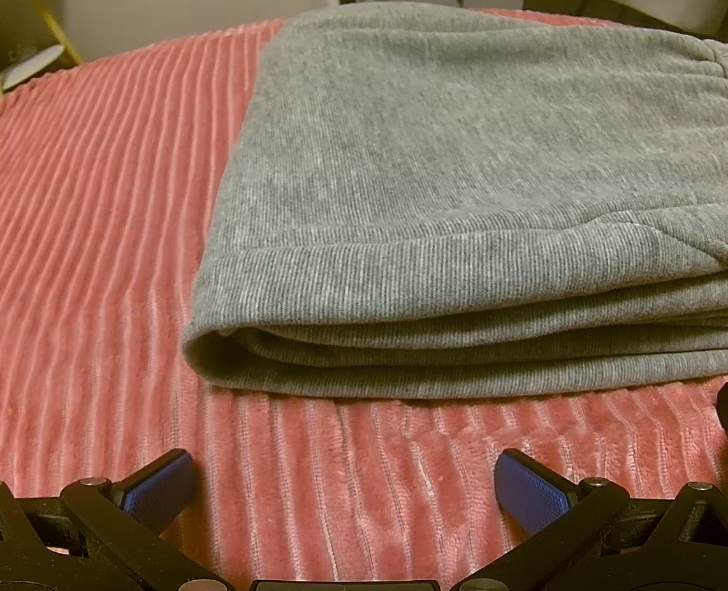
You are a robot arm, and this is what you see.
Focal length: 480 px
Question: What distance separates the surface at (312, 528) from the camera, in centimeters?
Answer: It's about 12.9 centimeters away.

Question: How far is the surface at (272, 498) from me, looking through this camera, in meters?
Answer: The depth is 0.135 meters.

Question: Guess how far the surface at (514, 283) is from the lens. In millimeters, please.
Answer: The camera is 123 millimeters from the surface at (514, 283).

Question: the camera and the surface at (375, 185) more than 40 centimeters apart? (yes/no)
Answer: no

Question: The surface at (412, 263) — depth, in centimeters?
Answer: 12.8 centimeters or so.

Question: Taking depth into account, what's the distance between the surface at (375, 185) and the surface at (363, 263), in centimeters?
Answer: I'd say 4.4 centimeters.

